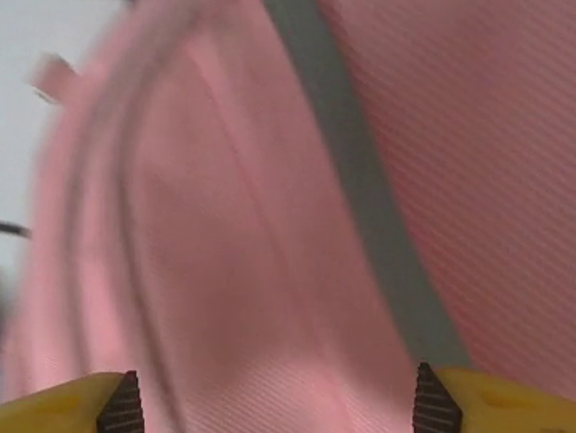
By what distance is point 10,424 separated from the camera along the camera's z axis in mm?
74

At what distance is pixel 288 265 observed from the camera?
0.582ft

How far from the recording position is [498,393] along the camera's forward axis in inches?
3.26

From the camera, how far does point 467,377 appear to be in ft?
0.284

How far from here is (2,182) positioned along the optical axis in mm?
250

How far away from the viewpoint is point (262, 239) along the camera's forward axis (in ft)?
0.588

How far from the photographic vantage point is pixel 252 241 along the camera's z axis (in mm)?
180
